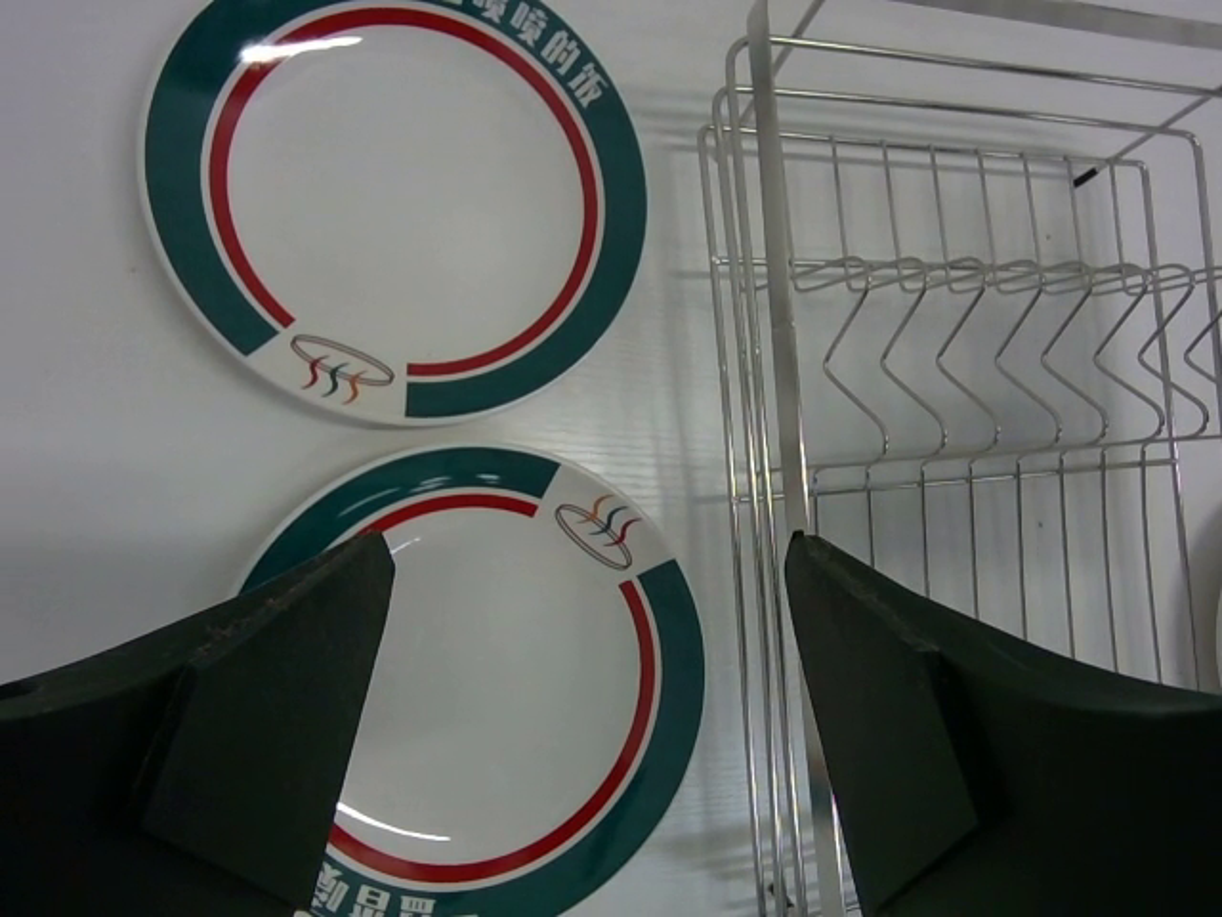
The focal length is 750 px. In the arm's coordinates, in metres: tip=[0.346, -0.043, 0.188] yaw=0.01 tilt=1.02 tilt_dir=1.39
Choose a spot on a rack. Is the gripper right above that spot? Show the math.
Rack: pixel (965, 295)
Going straight down, the gripper lands at: (477, 552)
Error right in the picture: about 0.260 m
Error up in the picture: about 0.137 m
Picture right, in the arm's axes = (cos(yaw), sin(yaw)) = (cos(0.01), sin(0.01)) = (1.000, 0.010)
Picture up, in the arm's axes = (-sin(yaw), cos(yaw)) = (-0.010, 1.000)
Move = error right * picture right + error up * picture up = 0.260 * (1.000, 0.010) + 0.137 * (-0.010, 1.000) = (0.259, 0.140) m
Target = tip + move = (0.346, -0.043) + (0.259, 0.140) = (0.605, 0.097) m
Length of the move = sqrt(0.259^2 + 0.140^2) = 0.294 m
Lined up (within 0.02 m)? 0.294 >= 0.02, so no
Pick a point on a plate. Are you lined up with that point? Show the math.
Plate: pixel (392, 191)
Going straight down, the gripper lands at: (477, 552)
Error right in the picture: about -0.040 m
Error up in the picture: about 0.151 m
Picture right, in the arm's axes = (cos(yaw), sin(yaw)) = (cos(0.01), sin(0.01)) = (1.000, 0.010)
Picture up, in the arm's axes = (-sin(yaw), cos(yaw)) = (-0.010, 1.000)
Move = error right * picture right + error up * picture up = -0.040 * (1.000, 0.010) + 0.151 * (-0.010, 1.000) = (-0.042, 0.151) m
Target = tip + move = (0.346, -0.043) + (-0.042, 0.151) = (0.304, 0.108) m
Length of the move = sqrt((-0.042)^2 + 0.151^2) = 0.157 m
Lined up (within 0.02 m)? 0.157 >= 0.02, so no
